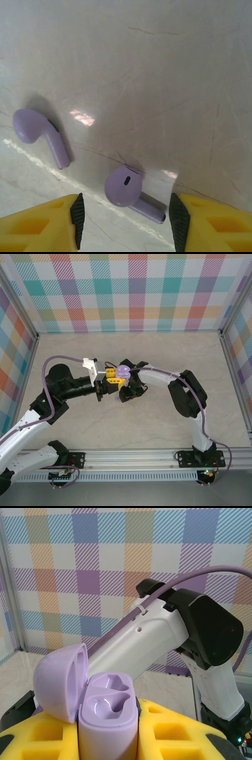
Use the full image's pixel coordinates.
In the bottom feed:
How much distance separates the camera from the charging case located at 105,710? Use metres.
Around 0.073 metres.
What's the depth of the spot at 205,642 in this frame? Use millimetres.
236 millimetres or so.
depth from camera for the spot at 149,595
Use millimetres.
Roughly 248 millimetres from the viewpoint.
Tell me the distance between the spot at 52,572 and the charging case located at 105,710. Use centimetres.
Best guess: 77.8 centimetres.
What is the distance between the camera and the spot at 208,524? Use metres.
It's about 0.605 metres away.
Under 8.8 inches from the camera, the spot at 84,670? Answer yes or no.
Yes.
